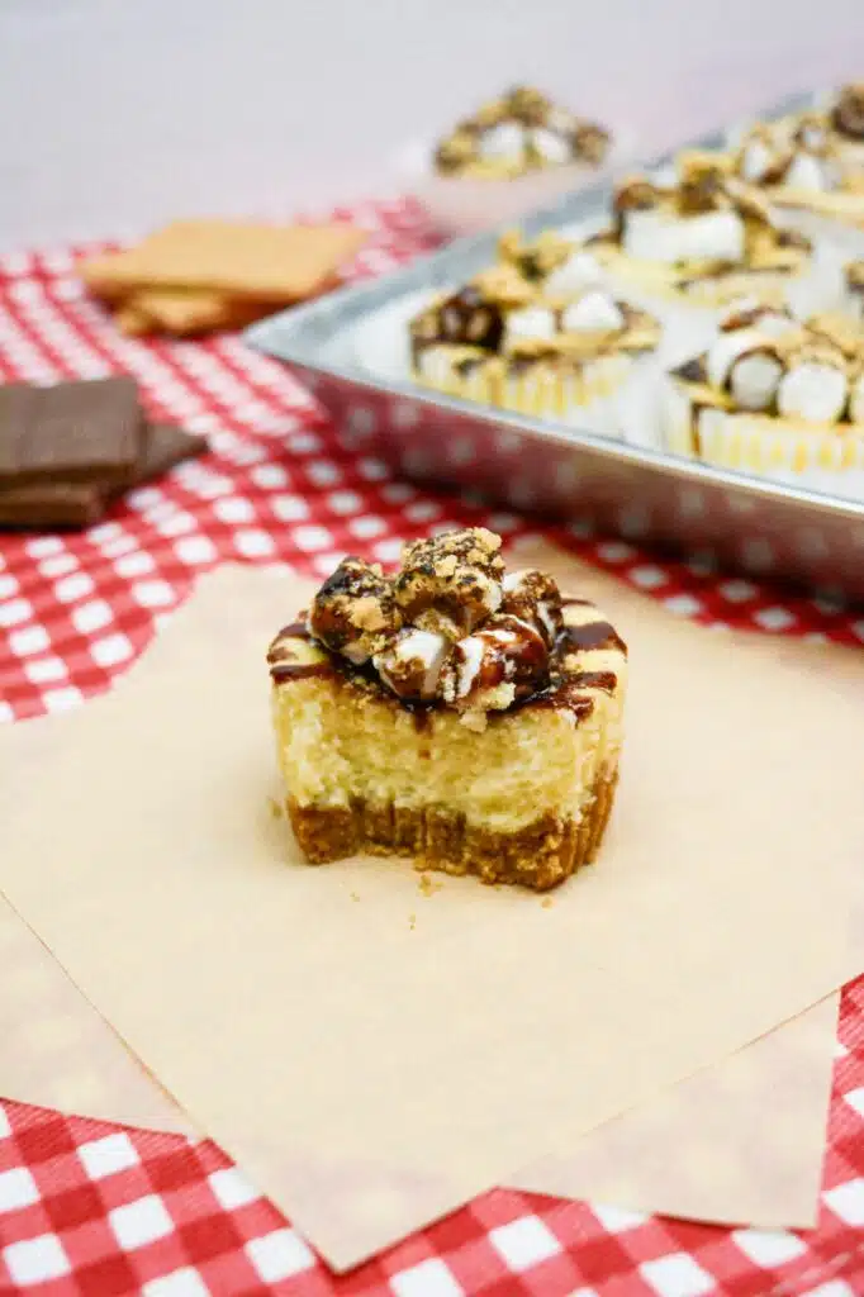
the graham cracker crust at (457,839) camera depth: 38.1 cm
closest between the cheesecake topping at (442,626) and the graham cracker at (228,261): the cheesecake topping
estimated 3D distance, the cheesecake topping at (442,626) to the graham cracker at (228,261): 29.1 cm
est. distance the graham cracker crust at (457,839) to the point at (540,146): 32.3 cm
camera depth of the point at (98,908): 37.8 cm
